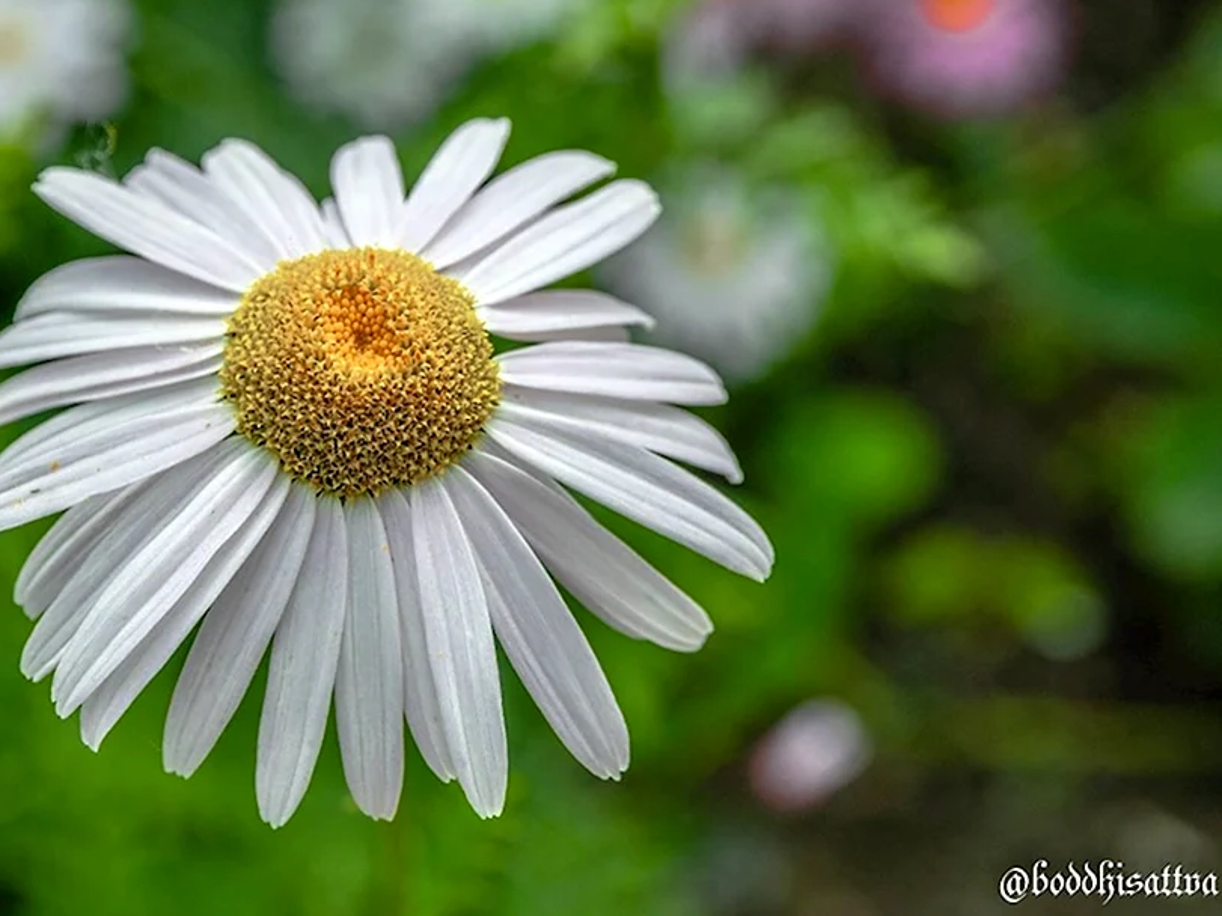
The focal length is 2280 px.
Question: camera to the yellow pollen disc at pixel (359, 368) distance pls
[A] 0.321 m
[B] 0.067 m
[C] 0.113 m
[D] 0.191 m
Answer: [D] 0.191 m

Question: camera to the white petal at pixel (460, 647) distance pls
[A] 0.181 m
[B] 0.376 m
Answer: [A] 0.181 m

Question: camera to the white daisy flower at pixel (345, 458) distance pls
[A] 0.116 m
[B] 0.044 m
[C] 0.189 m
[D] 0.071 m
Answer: [C] 0.189 m

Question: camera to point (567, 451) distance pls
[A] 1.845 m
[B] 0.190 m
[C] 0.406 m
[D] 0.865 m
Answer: [B] 0.190 m

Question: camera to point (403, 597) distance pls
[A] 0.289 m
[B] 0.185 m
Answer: [B] 0.185 m

